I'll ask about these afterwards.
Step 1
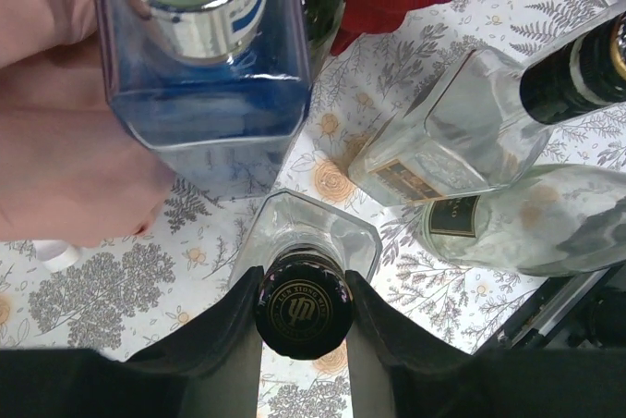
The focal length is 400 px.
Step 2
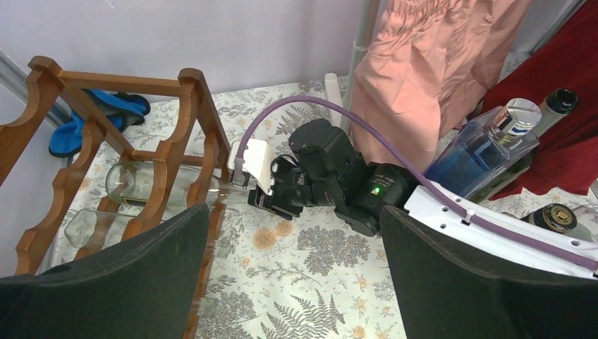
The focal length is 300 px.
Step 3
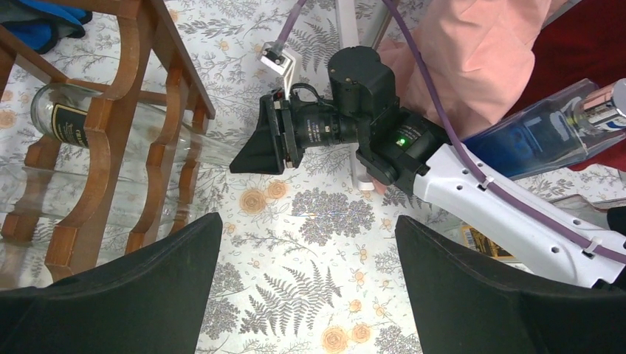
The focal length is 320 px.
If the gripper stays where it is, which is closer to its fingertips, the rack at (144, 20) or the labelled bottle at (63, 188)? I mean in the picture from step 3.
The rack.
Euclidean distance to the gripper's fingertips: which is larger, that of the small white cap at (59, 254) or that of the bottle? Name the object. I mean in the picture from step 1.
The small white cap.
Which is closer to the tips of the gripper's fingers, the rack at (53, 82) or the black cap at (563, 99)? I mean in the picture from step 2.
The black cap.
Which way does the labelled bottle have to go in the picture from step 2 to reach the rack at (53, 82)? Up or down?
Up.
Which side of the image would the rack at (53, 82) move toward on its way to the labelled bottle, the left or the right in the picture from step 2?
Right.
